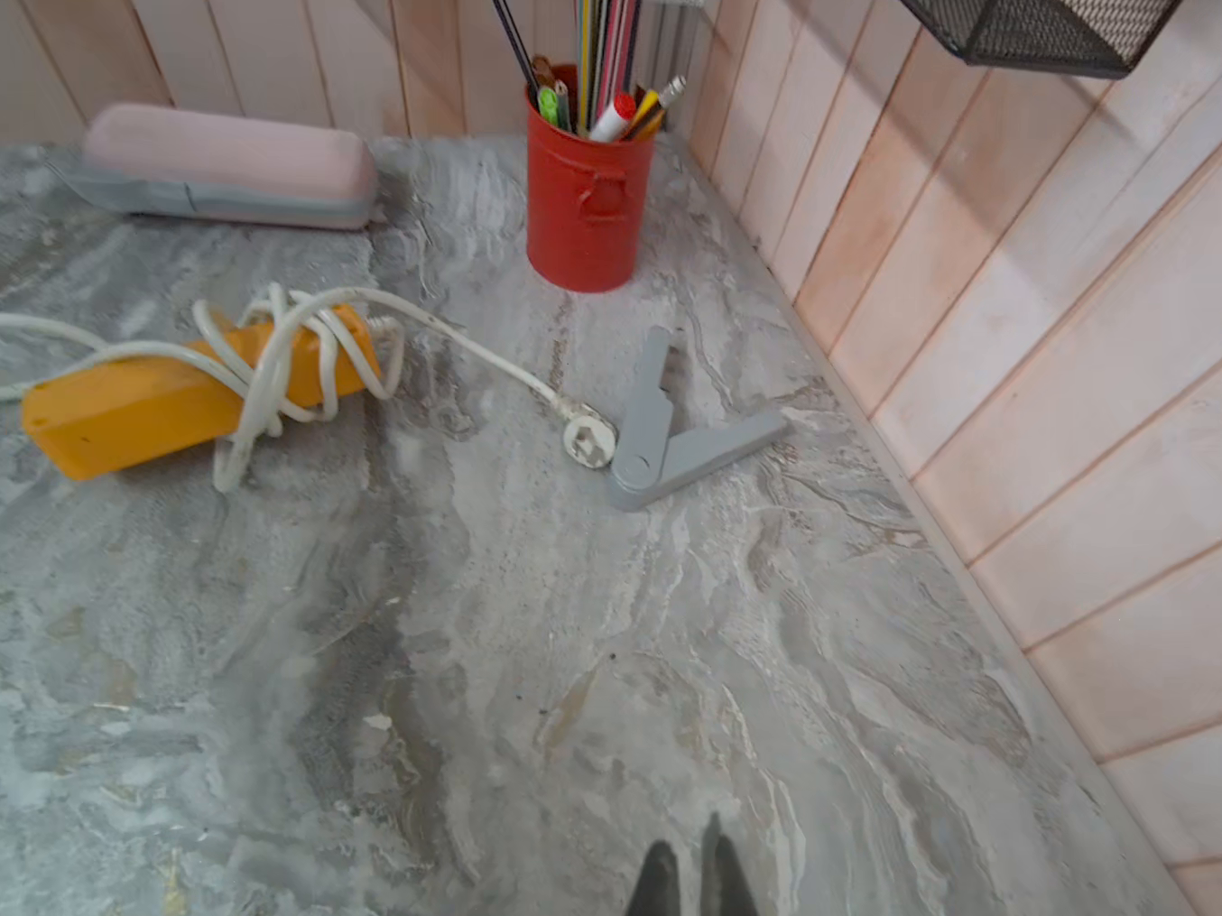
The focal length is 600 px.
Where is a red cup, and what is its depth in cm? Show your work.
Location: (587, 180)
Edge pixels: (565, 288), (588, 140)
Size in pixels = √((588 − 565)² + (288 − 140)²) = 150 px
Actual size ≈ 10.6 cm
Distance from the camera = focal length × actual size ÷ size in pixels = 600 × 10.6 ÷ 150 = 42.4 cm
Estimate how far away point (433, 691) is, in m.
0.320
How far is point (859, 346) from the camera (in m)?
0.513
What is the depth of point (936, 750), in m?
0.365
